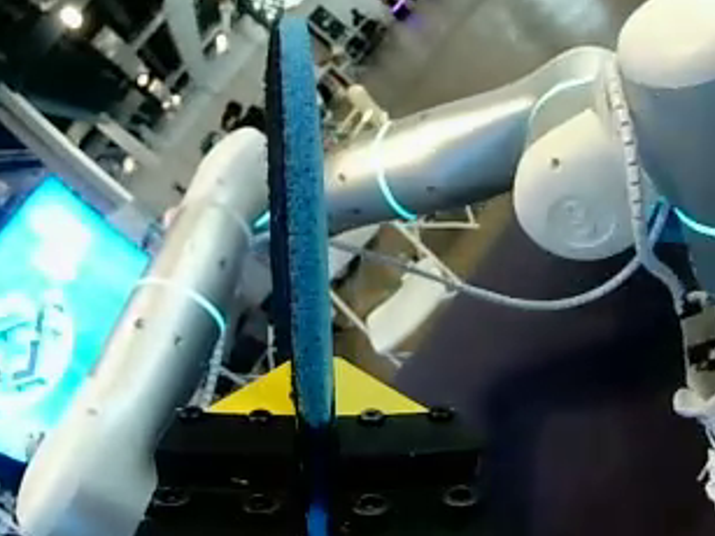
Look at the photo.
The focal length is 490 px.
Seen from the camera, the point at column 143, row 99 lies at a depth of 697.7cm.
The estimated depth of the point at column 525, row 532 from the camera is 57.1cm.
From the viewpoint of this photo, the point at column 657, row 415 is 52.3cm away.
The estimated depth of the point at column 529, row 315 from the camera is 84.6cm.
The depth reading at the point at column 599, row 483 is 53.4cm.
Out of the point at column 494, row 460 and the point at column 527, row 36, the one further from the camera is the point at column 527, row 36.
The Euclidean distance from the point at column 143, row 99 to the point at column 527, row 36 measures 599.9cm.
